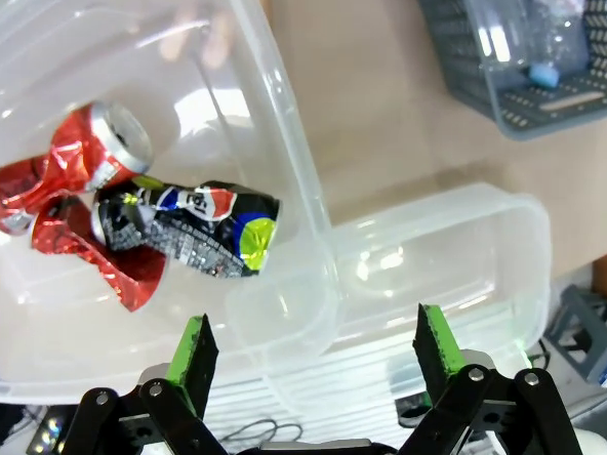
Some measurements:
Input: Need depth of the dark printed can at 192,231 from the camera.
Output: 20.0 centimeters.
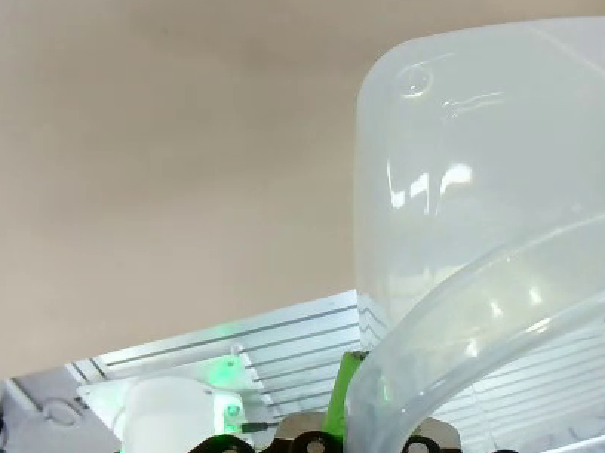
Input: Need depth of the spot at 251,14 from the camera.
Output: 29.2 centimeters.
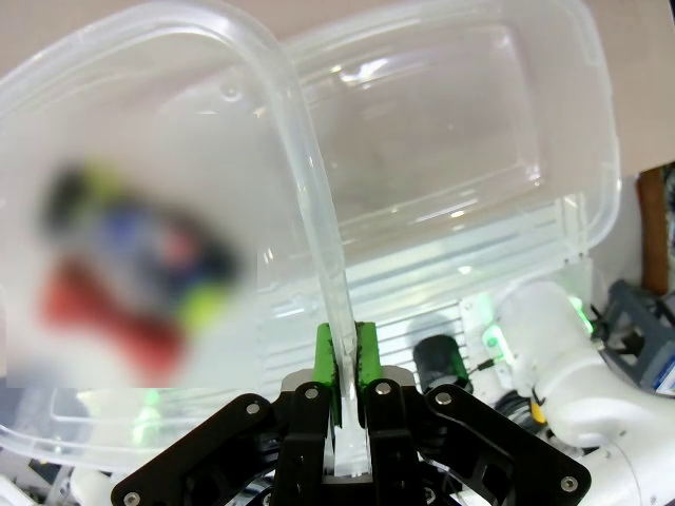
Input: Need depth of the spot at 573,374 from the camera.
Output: 40.0 centimeters.
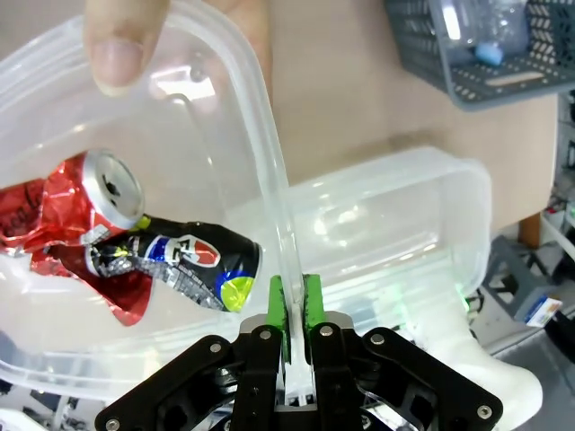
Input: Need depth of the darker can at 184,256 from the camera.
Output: 18.4 centimeters.
